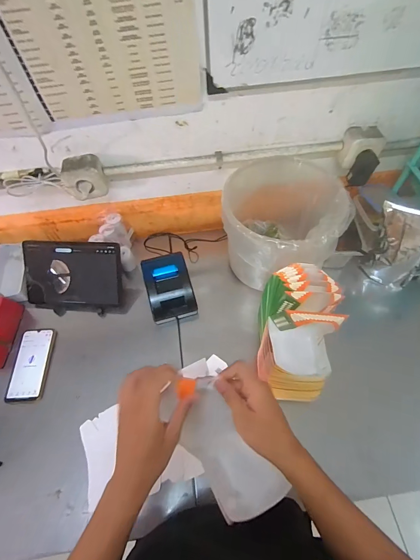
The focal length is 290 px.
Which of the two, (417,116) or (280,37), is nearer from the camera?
(280,37)

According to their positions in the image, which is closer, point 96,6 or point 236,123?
point 96,6

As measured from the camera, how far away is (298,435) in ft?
4.215

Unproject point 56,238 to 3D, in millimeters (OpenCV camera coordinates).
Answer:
(-445, -120, 842)

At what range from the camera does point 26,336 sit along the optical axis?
0.725m

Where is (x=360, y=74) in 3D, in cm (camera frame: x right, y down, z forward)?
(29.4, -40.0, 56.6)

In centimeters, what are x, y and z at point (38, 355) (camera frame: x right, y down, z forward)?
(-41.4, 18.3, 70.3)

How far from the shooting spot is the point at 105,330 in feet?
2.481

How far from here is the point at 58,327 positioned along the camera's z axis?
0.735 metres

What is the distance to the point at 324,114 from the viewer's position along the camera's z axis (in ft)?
2.051

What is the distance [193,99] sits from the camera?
0.560 metres

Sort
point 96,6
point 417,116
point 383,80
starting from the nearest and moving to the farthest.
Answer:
point 96,6 → point 383,80 → point 417,116

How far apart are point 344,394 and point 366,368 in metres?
0.149

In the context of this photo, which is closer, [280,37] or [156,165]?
[280,37]

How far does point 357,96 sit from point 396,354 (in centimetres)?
91.7

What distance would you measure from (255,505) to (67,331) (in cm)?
56.5

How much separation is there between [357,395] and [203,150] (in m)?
1.130

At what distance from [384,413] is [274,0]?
1.295 meters

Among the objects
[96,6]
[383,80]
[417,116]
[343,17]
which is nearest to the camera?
[96,6]

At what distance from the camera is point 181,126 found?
0.604 m

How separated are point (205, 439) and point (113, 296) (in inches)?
17.28

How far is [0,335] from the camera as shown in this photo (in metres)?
0.707

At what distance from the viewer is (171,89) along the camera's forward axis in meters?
0.539
